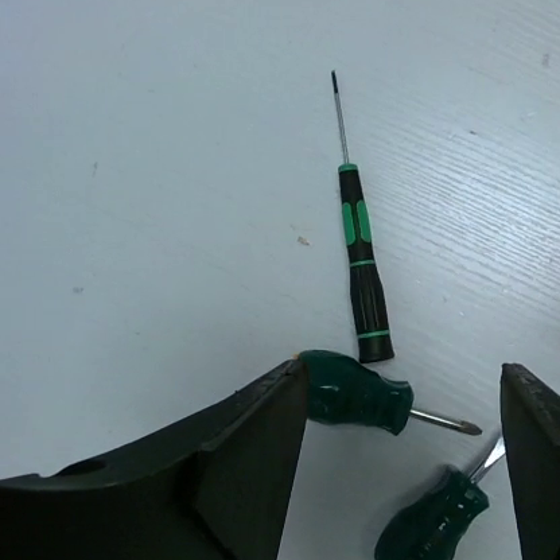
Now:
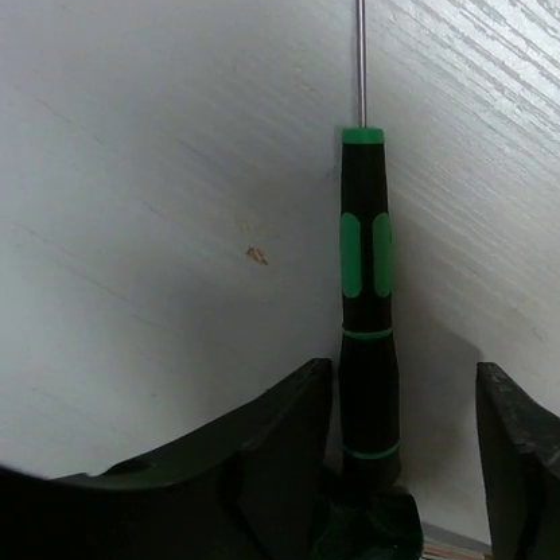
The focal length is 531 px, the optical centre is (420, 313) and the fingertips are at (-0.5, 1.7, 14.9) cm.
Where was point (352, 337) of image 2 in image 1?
[352, 265]
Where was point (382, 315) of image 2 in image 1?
[367, 251]
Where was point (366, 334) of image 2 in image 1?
[359, 262]
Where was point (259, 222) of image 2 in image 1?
[302, 223]
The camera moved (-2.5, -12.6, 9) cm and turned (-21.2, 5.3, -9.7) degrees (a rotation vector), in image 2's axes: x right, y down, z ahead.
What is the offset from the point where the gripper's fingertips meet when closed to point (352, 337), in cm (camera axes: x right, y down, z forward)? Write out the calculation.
Same point in image 1: (352, 265)
Lens distortion: small
Without the rotation = (352, 265) rotated by (21.2, -5.3, 9.7) degrees = (319, 30)
Parallax in y = 30 − 337 = -307 px
Pixels from centre = 30 − 313 = -283 px
Depth = (focal length × move down − pixels from centre × move ahead) / parallax = (531 × (-12.6) − (-283) × 9) / (-307) = (-6690.6 − (-2547)) / (-307) = -4143.6 / (-307) = 13.5 cm
Right of the camera = (x − centre x) × depth / focal length = (352 − 420) × 13.5 / 531 = -1.7 cm
Down from the camera = (y − centre y) × depth / focal length = (337 − 313) × 13.5 / 531 = 0.6 cm
From the fingertips = (right, down, depth) − fingertips = (-1.7, 0.6, 13.5) − (-0.5, 1.7, 14.9) = (-1.2, -1.1, -1.4) cm
If I closed now, would that point be between the fingertips? no
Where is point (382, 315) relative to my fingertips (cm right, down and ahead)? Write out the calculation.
Same point in image 1: (367, 251)
Lens distortion: small
Without the rotation = (367, 251) rotated by (21.2, -5.3, 9.7) degrees = (338, 16)
Parallax in y = 16 − 315 = -299 px
Pixels from centre = 16 − 313 = -297 px
Depth = (focal length × move down − pixels from centre × move ahead) / parallax = (531 × (-12.6) − (-297) × 9) / (-299) = (-6690.6 − (-2673)) / (-299) = -4017.6 / (-299) = 13.4 cm
Right of the camera = (x − centre x) × depth / focal length = (382 − 420) × 13.4 / 531 = -1.0 cm
Down from the camera = (y − centre y) × depth / focal length = (315 − 313) × 13.4 / 531 = 0.1 cm
From the fingertips = (right, down, depth) − fingertips = (-1.0, 0.1, 13.4) − (-0.5, 1.7, 14.9) = (-0.5, -1.6, -1.5) cm
If I closed now, would that point be between the fingertips? no
